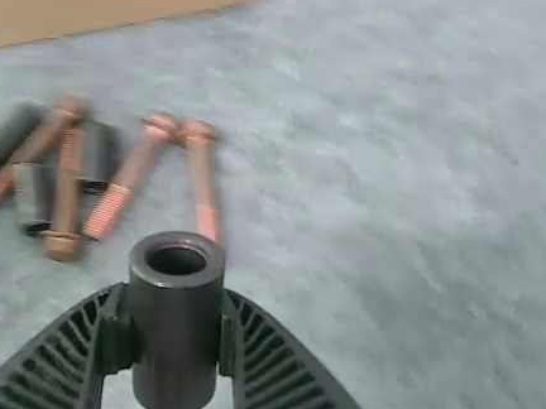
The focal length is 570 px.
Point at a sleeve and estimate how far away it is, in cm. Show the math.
Location: (176, 287)
Endpoints: (129, 320), (220, 327)
Span in pixels = √((220 - 129)² + (327 - 320)²) = 91 px
Actual span ≈ 1.9 cm
Depth = focal length · actual span / span in pixels = 570 · 1.9 / 91 = 11.9 cm
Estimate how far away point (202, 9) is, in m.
0.326
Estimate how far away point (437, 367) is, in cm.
24.3
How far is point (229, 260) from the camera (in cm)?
27.5
